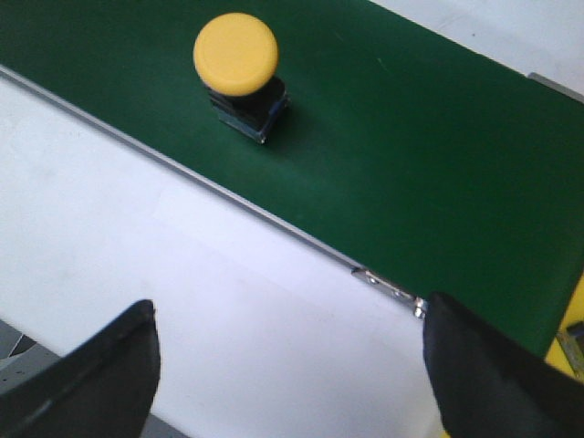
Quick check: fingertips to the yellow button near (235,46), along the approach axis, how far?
Projected onto the approach axis, the distance from the fingertips to the yellow button near (235,46) comes to 4.4 in.
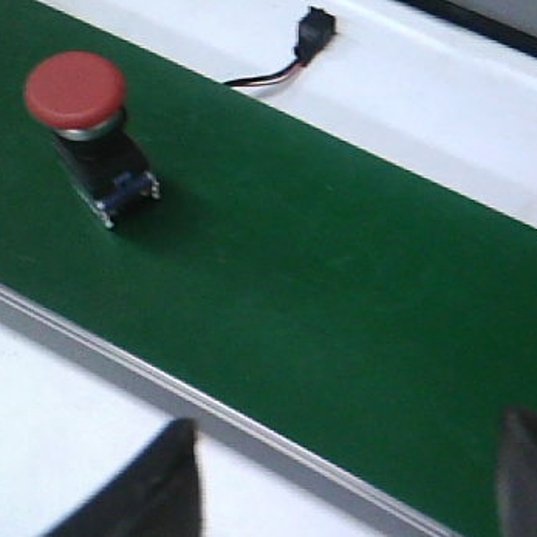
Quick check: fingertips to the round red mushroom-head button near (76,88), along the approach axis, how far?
Projected onto the approach axis, the distance from the fingertips to the round red mushroom-head button near (76,88) comes to 8.3 in.
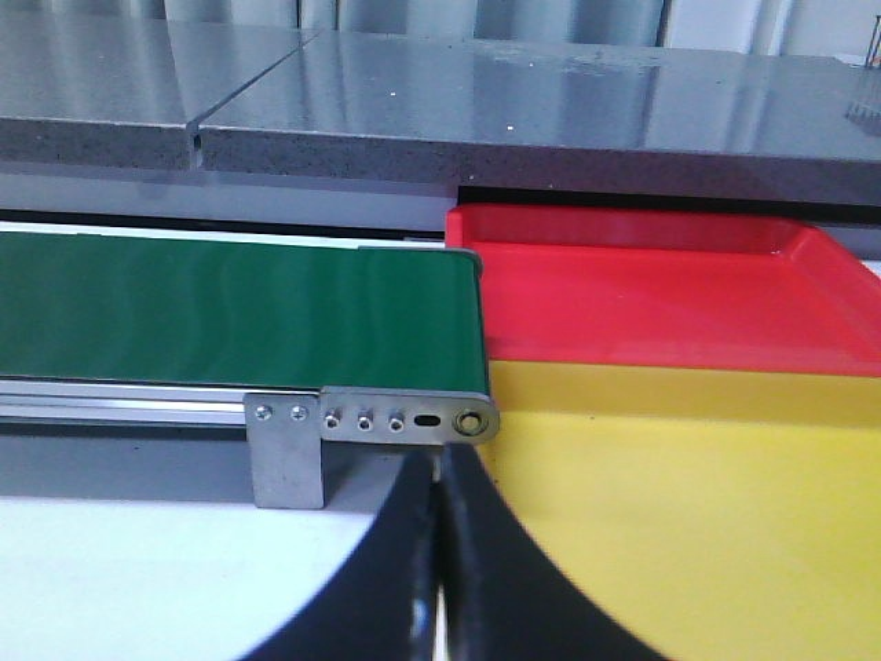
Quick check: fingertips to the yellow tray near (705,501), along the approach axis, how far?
Projected onto the approach axis, the distance from the fingertips to the yellow tray near (705,501) comes to 7.5 in.
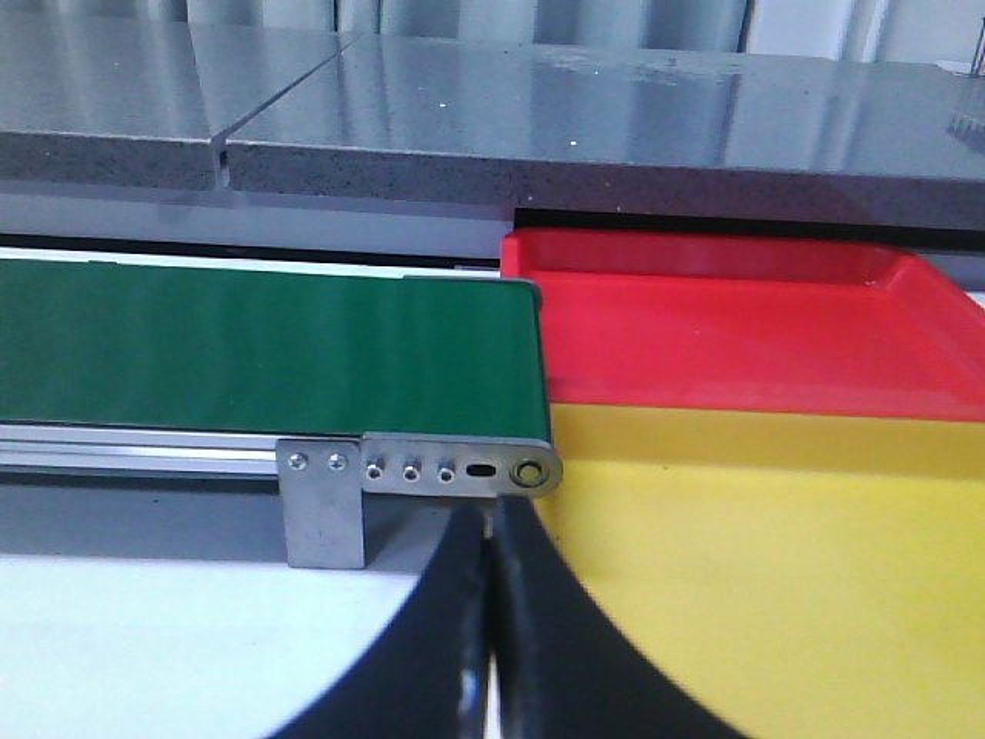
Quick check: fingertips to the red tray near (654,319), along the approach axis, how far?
Projected onto the approach axis, the distance from the fingertips to the red tray near (654,319) comes to 16.6 in.
